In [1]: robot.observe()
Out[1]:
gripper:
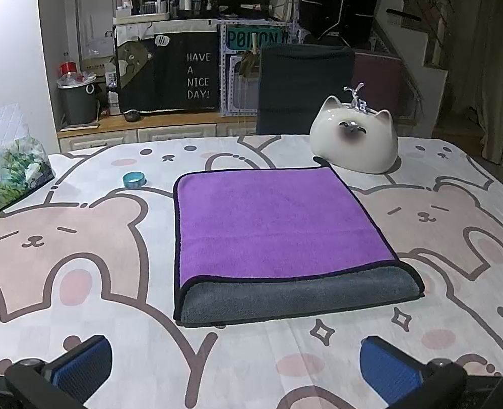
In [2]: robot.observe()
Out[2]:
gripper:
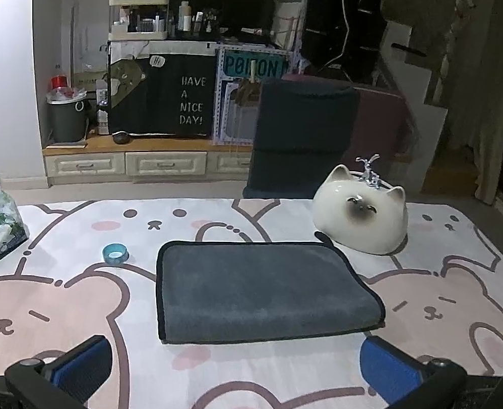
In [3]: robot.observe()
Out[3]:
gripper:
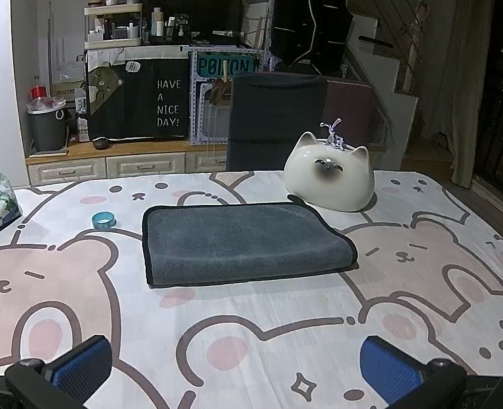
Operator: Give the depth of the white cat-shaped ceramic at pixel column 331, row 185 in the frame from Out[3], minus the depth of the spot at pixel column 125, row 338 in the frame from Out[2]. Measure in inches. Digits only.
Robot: 10.1
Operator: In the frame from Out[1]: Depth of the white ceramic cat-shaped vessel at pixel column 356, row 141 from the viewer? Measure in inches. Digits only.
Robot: 26.5
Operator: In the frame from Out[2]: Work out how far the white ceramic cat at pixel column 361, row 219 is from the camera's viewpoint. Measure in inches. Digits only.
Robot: 24.0
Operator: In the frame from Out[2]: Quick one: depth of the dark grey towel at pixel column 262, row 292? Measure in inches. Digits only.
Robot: 19.9
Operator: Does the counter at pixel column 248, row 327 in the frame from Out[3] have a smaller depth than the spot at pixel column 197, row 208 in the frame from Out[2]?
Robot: Yes.
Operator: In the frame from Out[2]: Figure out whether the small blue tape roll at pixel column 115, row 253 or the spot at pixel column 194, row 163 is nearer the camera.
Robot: small blue tape roll at pixel column 115, row 253
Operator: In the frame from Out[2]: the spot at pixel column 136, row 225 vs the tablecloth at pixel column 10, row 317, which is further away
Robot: spot at pixel column 136, row 225
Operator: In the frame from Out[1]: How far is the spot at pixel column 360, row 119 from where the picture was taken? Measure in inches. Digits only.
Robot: 26.5
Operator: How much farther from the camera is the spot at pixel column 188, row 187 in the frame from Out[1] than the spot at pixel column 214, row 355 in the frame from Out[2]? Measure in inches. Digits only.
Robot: 7.7
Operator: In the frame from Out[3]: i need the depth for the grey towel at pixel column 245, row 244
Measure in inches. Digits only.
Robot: 21.8
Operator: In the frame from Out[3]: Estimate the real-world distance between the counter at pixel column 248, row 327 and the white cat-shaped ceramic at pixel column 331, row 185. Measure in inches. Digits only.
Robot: 13.4
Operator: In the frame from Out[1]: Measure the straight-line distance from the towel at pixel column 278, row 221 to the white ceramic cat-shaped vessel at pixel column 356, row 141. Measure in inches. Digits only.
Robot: 9.8
